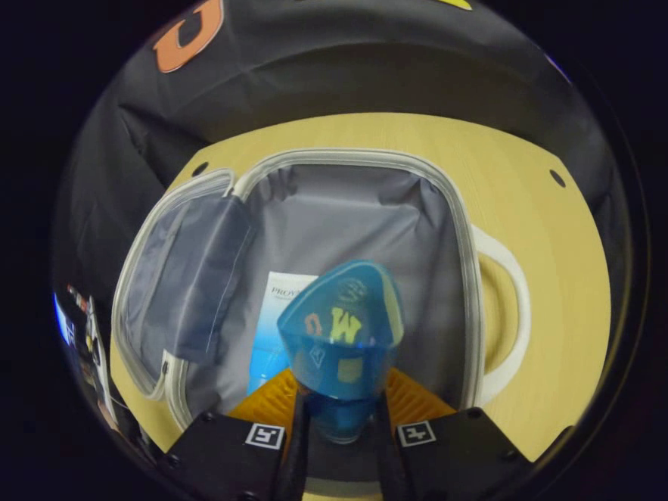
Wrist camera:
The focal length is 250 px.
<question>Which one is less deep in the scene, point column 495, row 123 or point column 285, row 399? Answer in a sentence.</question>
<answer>Point column 285, row 399 is closer.</answer>
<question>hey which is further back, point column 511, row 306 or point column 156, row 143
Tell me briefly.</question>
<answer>Looks like point column 156, row 143.</answer>
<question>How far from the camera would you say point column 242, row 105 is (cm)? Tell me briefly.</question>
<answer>40.6 cm from the camera.</answer>
